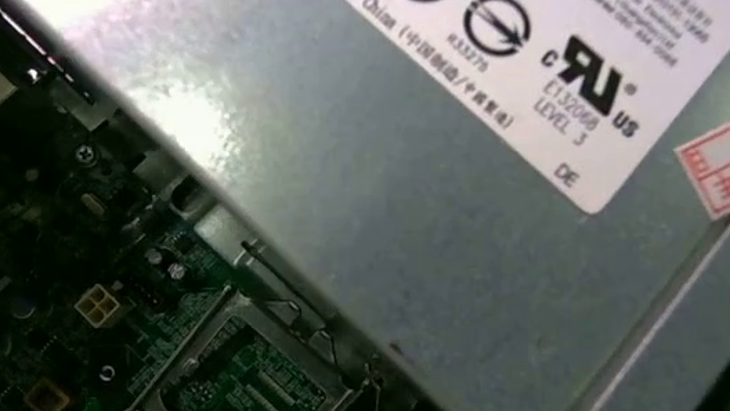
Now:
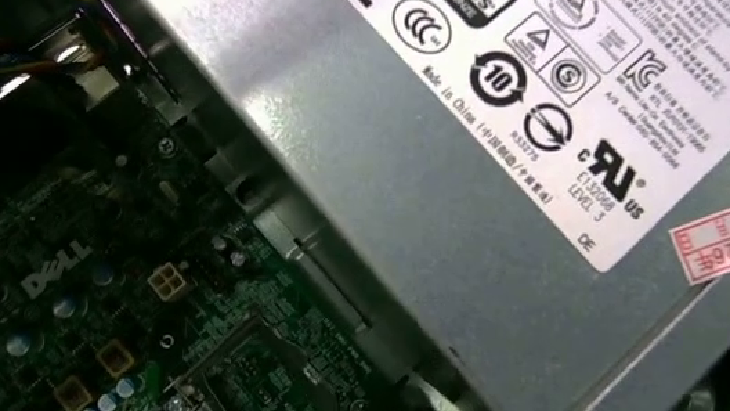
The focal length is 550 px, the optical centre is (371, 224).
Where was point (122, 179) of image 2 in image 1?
[37, 196]
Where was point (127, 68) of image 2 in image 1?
[32, 72]
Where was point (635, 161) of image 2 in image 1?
[619, 60]
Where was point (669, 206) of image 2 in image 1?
[672, 117]
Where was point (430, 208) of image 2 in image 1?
[344, 148]
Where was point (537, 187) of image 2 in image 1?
[491, 106]
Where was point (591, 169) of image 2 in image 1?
[561, 76]
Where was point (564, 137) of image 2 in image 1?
[521, 37]
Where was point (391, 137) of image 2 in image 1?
[280, 56]
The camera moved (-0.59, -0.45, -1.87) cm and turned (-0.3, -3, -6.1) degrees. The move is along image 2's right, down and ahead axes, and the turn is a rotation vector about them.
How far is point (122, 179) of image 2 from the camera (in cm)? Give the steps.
Same point in image 1: (37, 196)
Lens distortion: small
With the camera's turn undone = (37, 196) rotated by (0.3, 3, 6.1) degrees = (80, 161)
Shift in x = 80 − 122 = -42 px
Pixels from centre = 80 − 371 = -291 px
Depth = (focal length × move right − pixels from centre × move ahead) ÷ shift = (550 × (-0.59) − (-291) × (-1.87)) ÷ (-42) = (-324.5 − 544.17) ÷ (-42) = -868.67 ÷ (-42) = 20.7 cm
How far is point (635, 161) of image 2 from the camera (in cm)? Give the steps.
Same point in image 1: (619, 60)
Lens distortion: small
With the camera's turn undone = (619, 60) rotated by (0.3, 3, 6.1) degrees = (672, 82)
Shift in y = 82 − 161 = -79 px
Pixels from centre = 82 − 224 = -142 px
Depth = (focal length × move down − pixels from centre × move ahead) ÷ shift = (550 × (-0.45) − (-142) × (-1.87)) ÷ (-79) = (-247.5 − 265.54) ÷ (-79) = -513.04 ÷ (-79) = 6.5 cm
